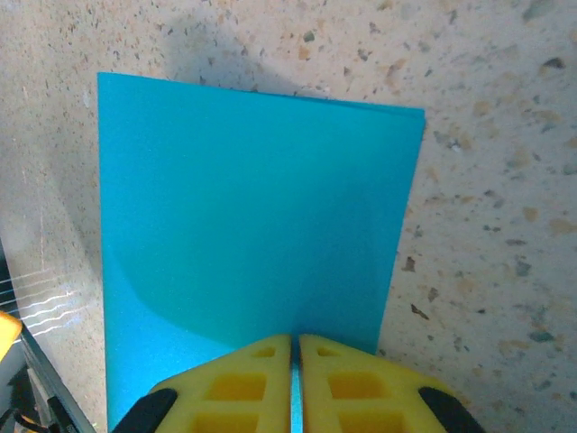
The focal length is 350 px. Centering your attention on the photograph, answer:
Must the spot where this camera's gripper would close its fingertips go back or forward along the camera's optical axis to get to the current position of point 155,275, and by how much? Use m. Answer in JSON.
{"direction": "forward", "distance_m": 0.017}

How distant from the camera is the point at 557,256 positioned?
5.4 centimetres

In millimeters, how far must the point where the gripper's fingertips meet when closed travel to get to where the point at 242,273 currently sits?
25

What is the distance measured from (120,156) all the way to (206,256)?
1.59 inches

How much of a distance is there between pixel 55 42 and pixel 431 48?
20.9 centimetres

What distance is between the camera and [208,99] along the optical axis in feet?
0.29

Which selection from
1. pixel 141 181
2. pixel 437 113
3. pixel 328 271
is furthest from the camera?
pixel 141 181

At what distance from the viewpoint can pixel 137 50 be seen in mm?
130

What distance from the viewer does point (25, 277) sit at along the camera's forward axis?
433mm

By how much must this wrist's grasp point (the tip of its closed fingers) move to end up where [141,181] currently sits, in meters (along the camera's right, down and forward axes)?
(-0.045, -0.046, 0.011)

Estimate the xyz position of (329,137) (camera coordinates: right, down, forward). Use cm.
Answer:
(0.9, -1.8, 7.6)

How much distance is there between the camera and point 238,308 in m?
0.10

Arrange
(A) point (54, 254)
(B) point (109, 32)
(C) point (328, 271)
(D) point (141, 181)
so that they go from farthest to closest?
(A) point (54, 254) → (B) point (109, 32) → (D) point (141, 181) → (C) point (328, 271)

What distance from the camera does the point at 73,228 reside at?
9.37 inches

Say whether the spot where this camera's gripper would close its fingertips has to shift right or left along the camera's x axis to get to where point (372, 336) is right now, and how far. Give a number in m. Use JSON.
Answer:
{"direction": "right", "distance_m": 0.018}

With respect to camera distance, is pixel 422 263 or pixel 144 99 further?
pixel 144 99

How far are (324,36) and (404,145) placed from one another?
3.0 cm

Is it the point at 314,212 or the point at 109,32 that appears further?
the point at 109,32

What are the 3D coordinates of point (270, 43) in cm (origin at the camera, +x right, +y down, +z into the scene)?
(-0.5, -4.3, 8.5)

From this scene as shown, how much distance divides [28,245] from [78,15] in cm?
30.4

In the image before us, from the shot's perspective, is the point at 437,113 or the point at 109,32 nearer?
the point at 437,113

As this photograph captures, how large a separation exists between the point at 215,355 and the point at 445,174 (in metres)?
0.08

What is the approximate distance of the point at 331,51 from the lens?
0.243ft

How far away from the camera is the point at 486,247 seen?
6.1 cm

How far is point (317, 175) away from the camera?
0.08 metres

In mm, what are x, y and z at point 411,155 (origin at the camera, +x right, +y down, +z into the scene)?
(23, -12, 67)

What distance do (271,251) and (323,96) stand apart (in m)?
0.04
